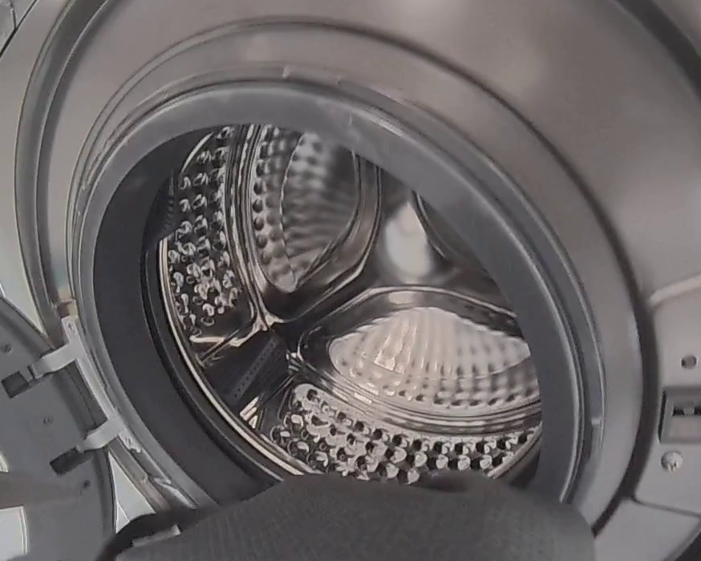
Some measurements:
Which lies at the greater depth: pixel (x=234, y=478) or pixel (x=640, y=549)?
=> Pixel (x=234, y=478)
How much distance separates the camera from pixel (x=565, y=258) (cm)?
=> 12.8 centimetres
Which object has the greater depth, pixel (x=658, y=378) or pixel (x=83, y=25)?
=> Pixel (x=83, y=25)
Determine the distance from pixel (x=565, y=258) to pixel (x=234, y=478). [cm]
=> 30.5 centimetres
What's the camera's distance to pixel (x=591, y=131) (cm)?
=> 11.3 centimetres
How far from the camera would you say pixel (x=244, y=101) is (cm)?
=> 15.1 centimetres
